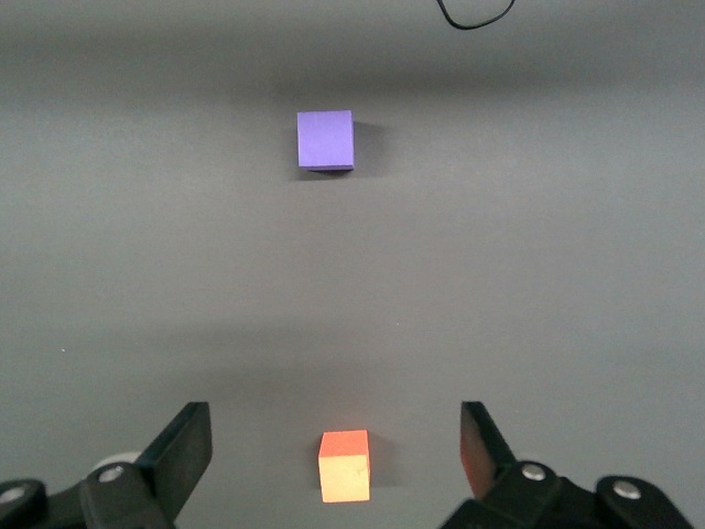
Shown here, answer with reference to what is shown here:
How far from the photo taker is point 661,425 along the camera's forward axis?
1.878 ft

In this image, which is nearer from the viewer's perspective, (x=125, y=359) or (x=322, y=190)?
(x=322, y=190)

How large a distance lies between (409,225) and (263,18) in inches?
12.33

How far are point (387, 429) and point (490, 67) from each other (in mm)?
489

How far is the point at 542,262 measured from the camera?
54.9 cm

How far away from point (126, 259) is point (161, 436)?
50.8cm

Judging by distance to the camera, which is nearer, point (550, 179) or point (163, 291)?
point (550, 179)

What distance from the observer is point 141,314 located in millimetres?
576

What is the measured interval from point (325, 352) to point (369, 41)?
1.312ft

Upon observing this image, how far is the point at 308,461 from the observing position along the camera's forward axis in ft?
1.957

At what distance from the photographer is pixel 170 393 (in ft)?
1.935

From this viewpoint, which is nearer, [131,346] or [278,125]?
[278,125]

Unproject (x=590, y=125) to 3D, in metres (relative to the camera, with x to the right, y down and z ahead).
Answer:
(0.293, -0.175, 0.525)

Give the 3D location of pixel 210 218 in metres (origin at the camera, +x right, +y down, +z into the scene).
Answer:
(-0.188, -0.062, 0.556)

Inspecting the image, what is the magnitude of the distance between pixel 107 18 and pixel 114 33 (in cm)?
1.9

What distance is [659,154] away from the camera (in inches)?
20.76

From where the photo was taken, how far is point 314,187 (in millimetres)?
546

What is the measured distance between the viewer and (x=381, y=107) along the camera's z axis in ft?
1.742

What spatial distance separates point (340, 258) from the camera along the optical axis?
1.827 ft

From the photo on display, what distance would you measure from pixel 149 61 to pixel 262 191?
0.706ft

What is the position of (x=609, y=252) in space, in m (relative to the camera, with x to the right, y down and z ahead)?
(0.327, -0.017, 0.545)
